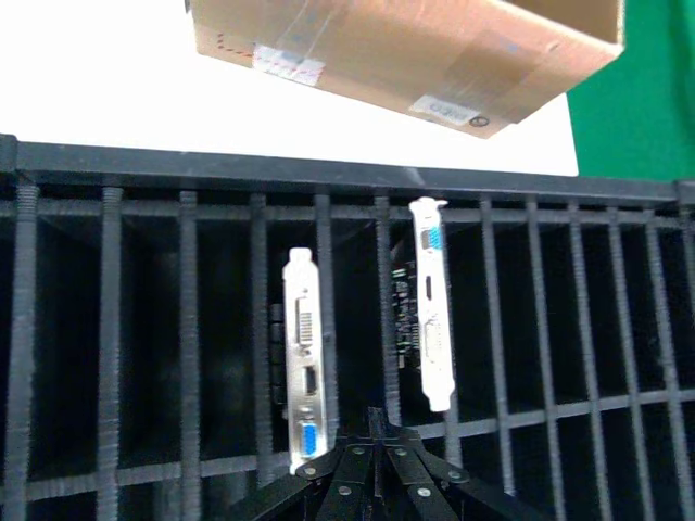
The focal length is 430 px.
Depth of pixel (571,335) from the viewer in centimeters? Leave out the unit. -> 31.4
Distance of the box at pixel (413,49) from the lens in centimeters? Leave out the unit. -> 33.9
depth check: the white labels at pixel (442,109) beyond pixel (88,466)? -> Yes.
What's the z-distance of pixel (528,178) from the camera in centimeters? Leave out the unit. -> 28.7
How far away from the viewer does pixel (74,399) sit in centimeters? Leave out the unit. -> 25.1
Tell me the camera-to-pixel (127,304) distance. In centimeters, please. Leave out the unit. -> 23.8
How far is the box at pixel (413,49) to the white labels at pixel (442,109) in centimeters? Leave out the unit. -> 8.5
